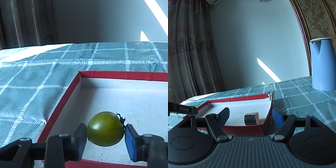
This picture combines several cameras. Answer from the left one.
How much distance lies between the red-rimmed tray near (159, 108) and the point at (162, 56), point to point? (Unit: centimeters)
Approximately 22.3 centimeters
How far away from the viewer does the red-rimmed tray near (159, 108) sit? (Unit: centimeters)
Approximately 26.3 centimeters
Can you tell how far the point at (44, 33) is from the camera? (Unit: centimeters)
Approximately 123.9 centimeters
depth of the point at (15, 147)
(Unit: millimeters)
Approximately 87 millimeters
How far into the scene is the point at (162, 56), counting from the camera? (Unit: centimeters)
Approximately 43.4 centimeters
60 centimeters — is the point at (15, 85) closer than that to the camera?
Yes
